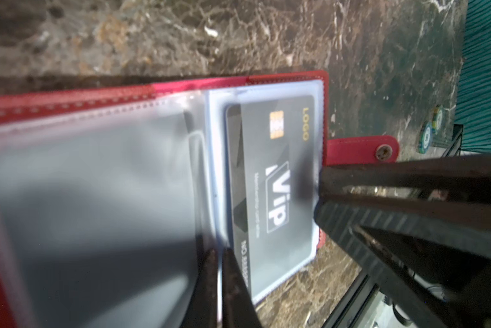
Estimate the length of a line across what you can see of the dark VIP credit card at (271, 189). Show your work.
Physical size ≈ 8.4 cm
Edge pixels: (270, 100), (274, 282)
Size in the image = √((274 - 270)² + (282 - 100)²) = 182 px
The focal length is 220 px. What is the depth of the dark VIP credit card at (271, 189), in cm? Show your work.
Depth = focal length × physical size / size in the image = 220 × 8.4 / 182 = 10.2 cm
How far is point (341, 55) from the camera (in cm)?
14.3
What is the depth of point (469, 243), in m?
0.071
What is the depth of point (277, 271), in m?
0.109
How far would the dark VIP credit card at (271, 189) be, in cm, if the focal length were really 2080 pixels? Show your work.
Depth = focal length × physical size / size in the image = 2080 × 8.4 / 182 = 96.0 cm
